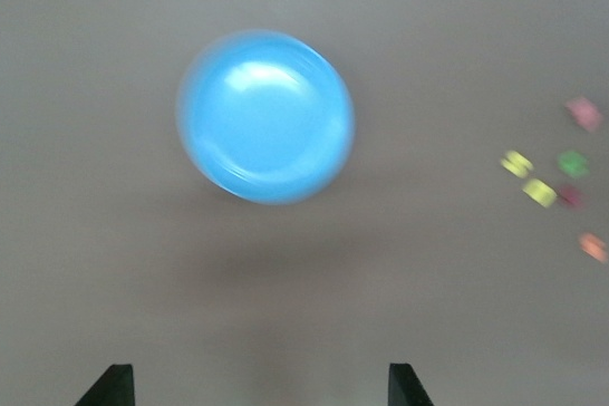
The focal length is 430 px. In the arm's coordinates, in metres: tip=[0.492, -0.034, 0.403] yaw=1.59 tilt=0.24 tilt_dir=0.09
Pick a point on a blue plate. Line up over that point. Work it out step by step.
Blue plate: at (266, 115)
Where the gripper would land: (276, 158)
Error right in the image: about -0.011 m
Error up in the image: about 0.053 m
Image right, in the arm's axes = (cos(yaw), sin(yaw)) = (cos(1.59), sin(1.59)) = (-0.019, 1.000)
Image up, in the arm's axes = (-sin(yaw), cos(yaw)) = (-1.000, -0.019)
Move = error right * image right + error up * image up = -0.011 * (-0.019, 1.000) + 0.053 * (-1.000, -0.019) = (-0.053, -0.012) m
Target = tip + move = (0.492, -0.034) + (-0.053, -0.012) = (0.439, -0.046) m
Distance to move = sqrt((-0.053)^2 + (-0.012)^2) = 0.054 m
Lined up before moving (within 0.02 m)? 0.054 >= 0.02, so no
